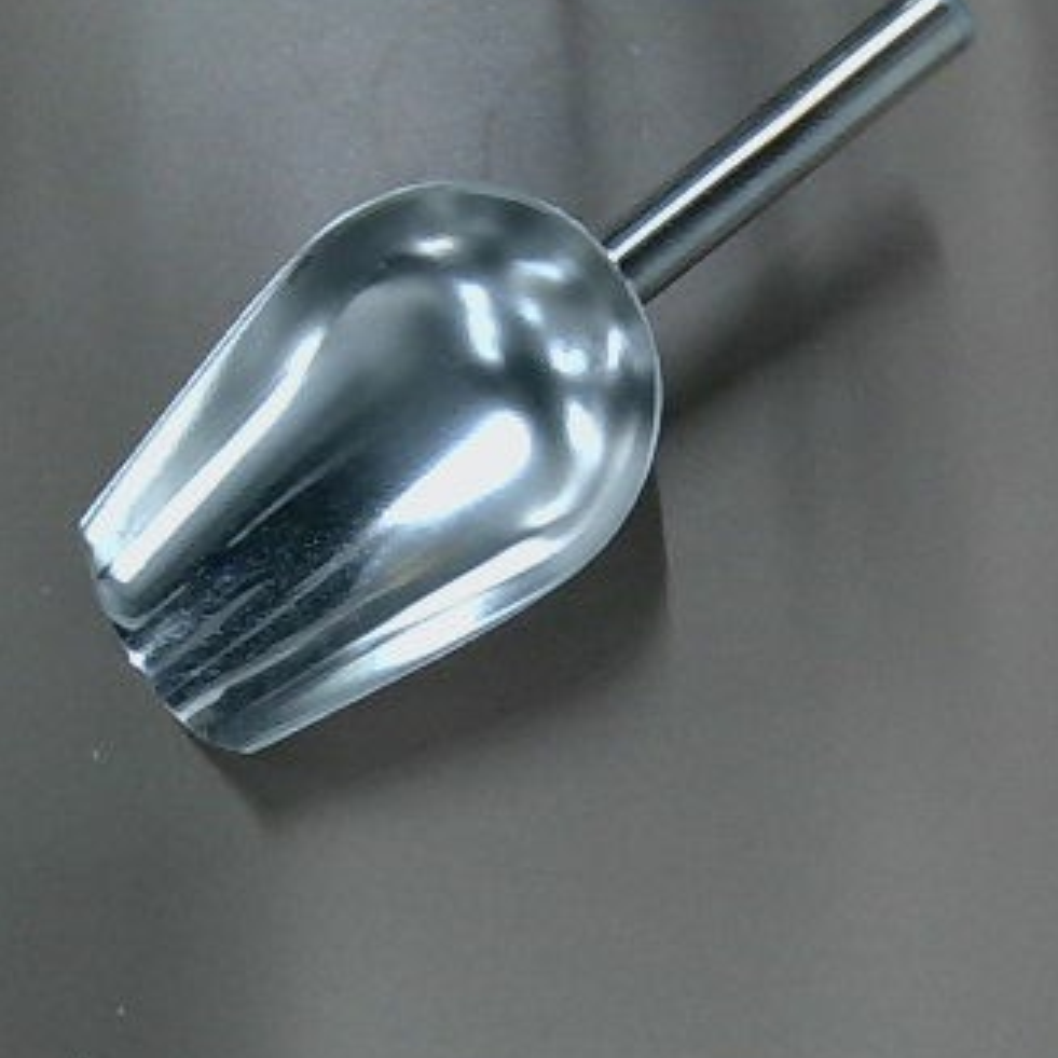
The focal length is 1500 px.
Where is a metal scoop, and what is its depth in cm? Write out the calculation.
Position in the image: (415, 438)
Endpoints: (403, 191), (654, 442)
Size in pixels = sqrt((654 - 403)^2 + (442 - 191)^2) = 355 px
True size ≈ 8.0 cm
Distance from the camera = focal length * true size / size in pixels = 1500 * 8.0 / 355 = 33.8 cm
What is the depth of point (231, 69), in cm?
38.0
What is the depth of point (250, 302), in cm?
37.4
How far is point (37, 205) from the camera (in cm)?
37.8
